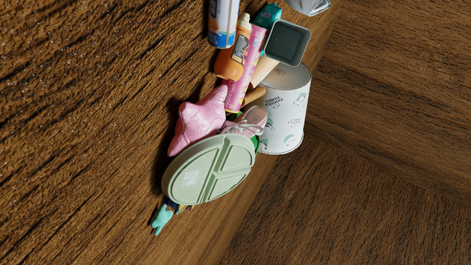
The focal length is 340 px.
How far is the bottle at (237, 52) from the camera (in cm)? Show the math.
Opposite edges: (243, 12), (229, 80)
True size across the view ≈ 15.2 cm
Size in pixels = √((243 − 229)² + (80 − 12)²) = 69 px
Depth = focal length × true size / size in pixels = 340 × 15.2 / 69 = 74.9 cm
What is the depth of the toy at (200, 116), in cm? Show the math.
Opposite edges: (225, 85), (169, 156)
True size across the view ≈ 19.7 cm
Size in pixels = √((225 − 169)² + (156 − 85)²) = 90 px
Depth = focal length × true size / size in pixels = 340 × 19.7 / 90 = 74.4 cm
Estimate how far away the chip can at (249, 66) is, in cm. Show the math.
Opposite edges: (257, 26), (225, 111)
True size across the view ≈ 22.1 cm
Size in pixels = √((257 − 225)² + (111 − 26)²) = 91 px
Depth = focal length × true size / size in pixels = 340 × 22.1 / 91 = 82.6 cm
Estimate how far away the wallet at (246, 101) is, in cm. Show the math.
Opposite edges: (225, 115), (264, 87)
True size across the view ≈ 13.3 cm
Size in pixels = √((264 − 225)² + (115 − 87)²) = 48 px
Depth = focal length × true size / size in pixels = 340 × 13.3 / 48 = 94.2 cm
